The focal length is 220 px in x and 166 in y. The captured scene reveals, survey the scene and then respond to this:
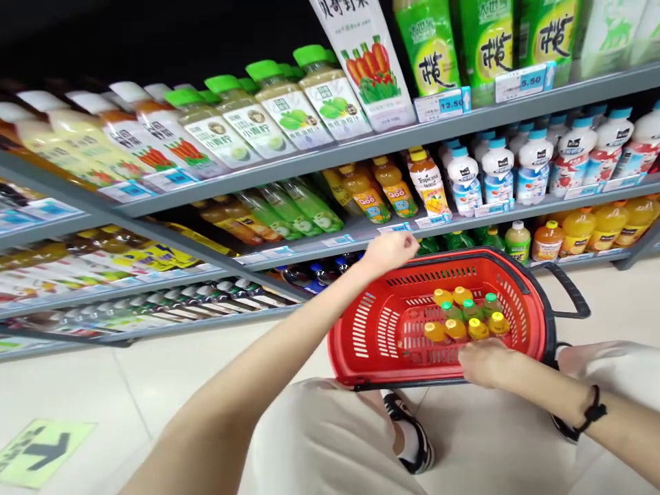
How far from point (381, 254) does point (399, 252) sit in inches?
1.19

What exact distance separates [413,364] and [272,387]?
1.913ft

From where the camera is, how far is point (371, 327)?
0.669 meters

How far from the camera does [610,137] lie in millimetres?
227

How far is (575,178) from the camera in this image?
11.56 inches

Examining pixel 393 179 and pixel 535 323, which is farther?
pixel 393 179

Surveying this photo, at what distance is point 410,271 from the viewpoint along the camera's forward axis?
62.5 cm

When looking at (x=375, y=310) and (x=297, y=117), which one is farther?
(x=375, y=310)

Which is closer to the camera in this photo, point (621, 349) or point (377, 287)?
point (621, 349)

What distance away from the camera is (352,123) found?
0.340 metres

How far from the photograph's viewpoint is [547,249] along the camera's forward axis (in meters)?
0.494

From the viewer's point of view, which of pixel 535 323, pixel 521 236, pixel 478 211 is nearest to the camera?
pixel 535 323

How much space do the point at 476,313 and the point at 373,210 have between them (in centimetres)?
47.9

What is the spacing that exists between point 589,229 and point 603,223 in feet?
0.134

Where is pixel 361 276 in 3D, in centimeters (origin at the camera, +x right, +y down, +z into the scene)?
(4.5, 6.0, 34.9)

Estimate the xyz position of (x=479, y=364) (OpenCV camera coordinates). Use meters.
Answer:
(0.175, 0.197, 0.228)

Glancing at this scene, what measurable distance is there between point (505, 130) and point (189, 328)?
162.0 centimetres

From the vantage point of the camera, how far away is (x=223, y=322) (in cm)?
124.9

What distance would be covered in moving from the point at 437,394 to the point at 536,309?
21.02 inches

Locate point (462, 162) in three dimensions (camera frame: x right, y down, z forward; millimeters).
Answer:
(233, -217, 354)

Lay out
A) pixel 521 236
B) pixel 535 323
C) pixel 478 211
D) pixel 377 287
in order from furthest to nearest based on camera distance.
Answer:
pixel 377 287 > pixel 521 236 > pixel 478 211 > pixel 535 323

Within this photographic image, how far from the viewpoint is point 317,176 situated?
74.3 cm

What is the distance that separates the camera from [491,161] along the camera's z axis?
33.2cm
